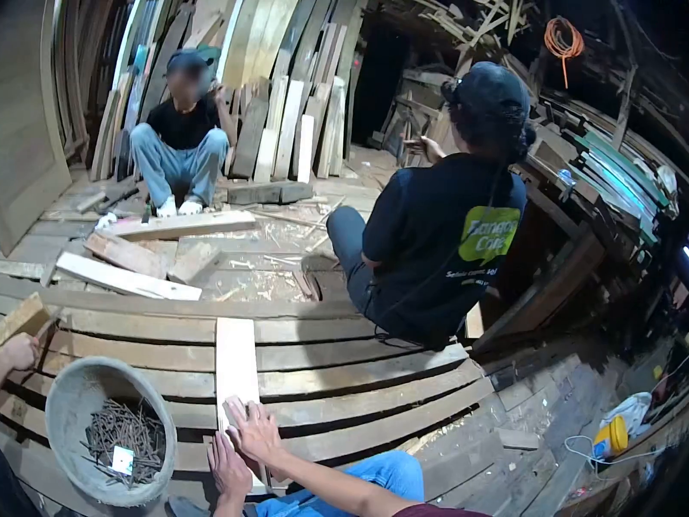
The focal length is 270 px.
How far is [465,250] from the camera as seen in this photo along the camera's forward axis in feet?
1.907

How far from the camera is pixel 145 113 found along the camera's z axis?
1.141 metres

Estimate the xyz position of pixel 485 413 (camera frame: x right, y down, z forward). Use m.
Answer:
(0.613, 0.653, 0.869)

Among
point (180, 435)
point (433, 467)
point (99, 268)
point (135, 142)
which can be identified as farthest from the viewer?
point (135, 142)

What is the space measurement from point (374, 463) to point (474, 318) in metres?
0.827

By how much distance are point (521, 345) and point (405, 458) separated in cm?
110.4

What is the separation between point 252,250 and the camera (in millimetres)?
1120

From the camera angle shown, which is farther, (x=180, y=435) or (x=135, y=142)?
(x=135, y=142)

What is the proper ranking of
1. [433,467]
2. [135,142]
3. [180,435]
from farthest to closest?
[135,142] > [433,467] > [180,435]

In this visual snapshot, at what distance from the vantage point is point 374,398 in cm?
70.0

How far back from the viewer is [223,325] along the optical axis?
666mm

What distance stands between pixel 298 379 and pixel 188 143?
4.556 ft

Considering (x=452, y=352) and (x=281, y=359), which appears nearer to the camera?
(x=281, y=359)

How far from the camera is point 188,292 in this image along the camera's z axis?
77.0 cm

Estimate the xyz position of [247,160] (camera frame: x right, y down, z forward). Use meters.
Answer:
(-0.618, -0.631, 1.542)

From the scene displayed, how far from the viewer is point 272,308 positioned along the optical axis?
80.0cm

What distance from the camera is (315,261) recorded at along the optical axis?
3.945 ft

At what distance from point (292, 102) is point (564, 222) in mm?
1727

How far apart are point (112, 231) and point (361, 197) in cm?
149.3

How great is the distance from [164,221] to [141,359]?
2.375 ft

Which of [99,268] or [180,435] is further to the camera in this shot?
[99,268]

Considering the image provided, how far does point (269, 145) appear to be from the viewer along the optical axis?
158.7 cm

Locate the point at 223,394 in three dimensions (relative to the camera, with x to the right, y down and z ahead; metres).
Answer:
(-0.279, 0.323, 0.517)
